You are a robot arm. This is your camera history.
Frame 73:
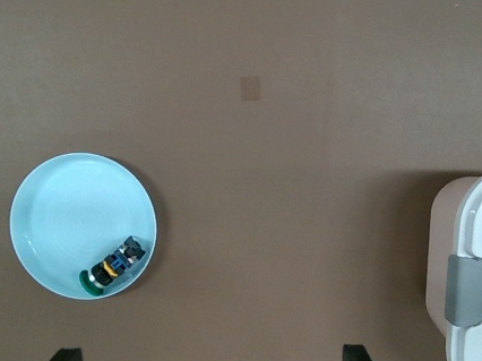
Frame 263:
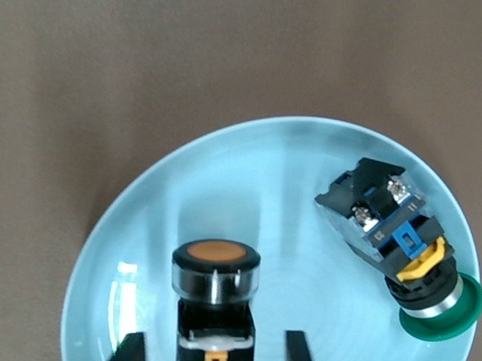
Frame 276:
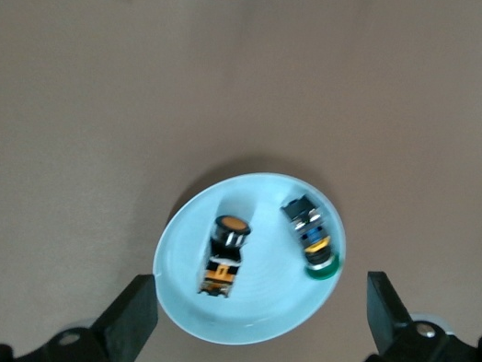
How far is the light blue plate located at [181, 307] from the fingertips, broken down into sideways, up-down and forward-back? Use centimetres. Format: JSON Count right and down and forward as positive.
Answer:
{"right_cm": -9.3, "down_cm": 11.3, "forward_cm": 17.5}
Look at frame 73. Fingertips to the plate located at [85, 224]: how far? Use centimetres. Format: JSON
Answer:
{"estimate_cm": 44.1}
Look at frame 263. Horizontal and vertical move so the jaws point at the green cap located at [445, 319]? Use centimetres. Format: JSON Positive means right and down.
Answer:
{"right_cm": 9.6, "down_cm": -0.4}
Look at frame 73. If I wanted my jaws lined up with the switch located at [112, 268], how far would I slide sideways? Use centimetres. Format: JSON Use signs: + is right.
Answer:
{"right_cm": -14.8}
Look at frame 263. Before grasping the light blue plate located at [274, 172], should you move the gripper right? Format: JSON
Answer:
{"estimate": true}
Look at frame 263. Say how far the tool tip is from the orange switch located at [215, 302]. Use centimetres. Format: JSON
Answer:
{"estimate_cm": 2.0}
